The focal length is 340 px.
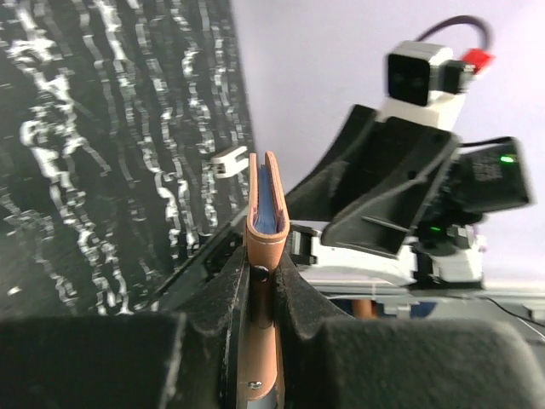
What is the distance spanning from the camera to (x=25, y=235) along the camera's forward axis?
10.09 inches

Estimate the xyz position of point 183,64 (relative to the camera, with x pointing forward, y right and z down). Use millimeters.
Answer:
(492, -123, -211)

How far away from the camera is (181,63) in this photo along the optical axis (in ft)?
1.60

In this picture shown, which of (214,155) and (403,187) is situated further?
(214,155)

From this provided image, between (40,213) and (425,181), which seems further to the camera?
(40,213)

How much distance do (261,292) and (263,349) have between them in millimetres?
27

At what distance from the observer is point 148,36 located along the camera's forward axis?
1.361 ft

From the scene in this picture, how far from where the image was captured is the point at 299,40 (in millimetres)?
711

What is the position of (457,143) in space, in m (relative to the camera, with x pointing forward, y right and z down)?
(0.234, 0.135, -0.045)

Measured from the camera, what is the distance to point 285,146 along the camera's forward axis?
808 mm

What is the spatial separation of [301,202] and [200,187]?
29.9cm

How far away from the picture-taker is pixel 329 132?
2.527 ft

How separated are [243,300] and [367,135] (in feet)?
0.74

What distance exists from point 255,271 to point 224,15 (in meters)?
0.66

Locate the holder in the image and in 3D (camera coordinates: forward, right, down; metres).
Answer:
[266,239], at (0.109, 0.000, 0.010)

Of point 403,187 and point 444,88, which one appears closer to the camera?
point 403,187

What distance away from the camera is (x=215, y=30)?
1.979 feet

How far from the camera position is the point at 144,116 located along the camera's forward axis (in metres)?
0.40
